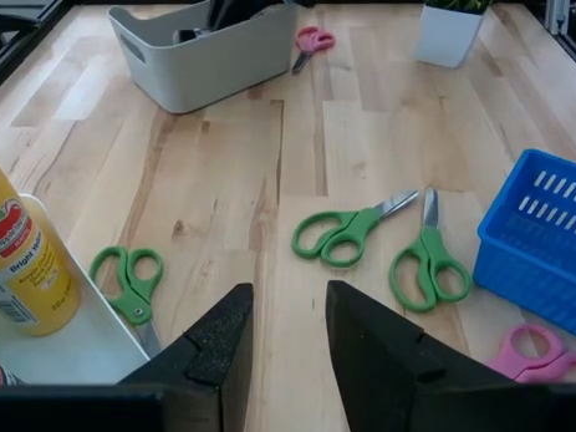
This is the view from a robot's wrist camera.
### If this image were displayed mirrored, would the pink scissors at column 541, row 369 show up on the right or left half?
Left

### Counting pixel columns from the left edge, does the pink scissors come after the middle column?
Yes

